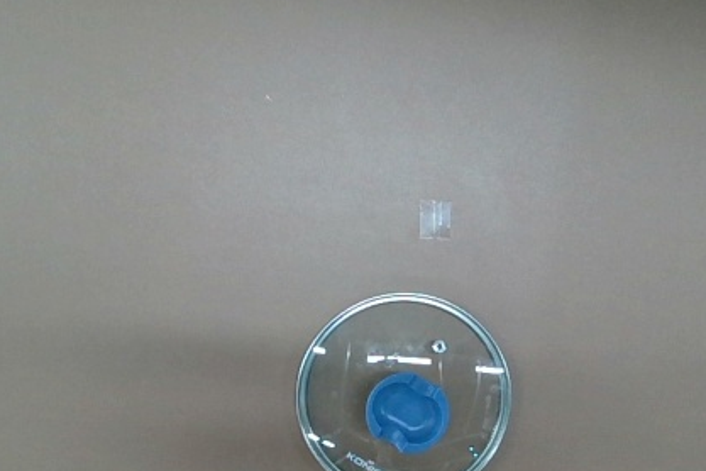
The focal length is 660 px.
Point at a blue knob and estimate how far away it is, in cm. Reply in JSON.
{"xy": [405, 404], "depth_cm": 47.9}
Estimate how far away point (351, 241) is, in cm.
51.8
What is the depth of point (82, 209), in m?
0.52
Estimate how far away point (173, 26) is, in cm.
50.1
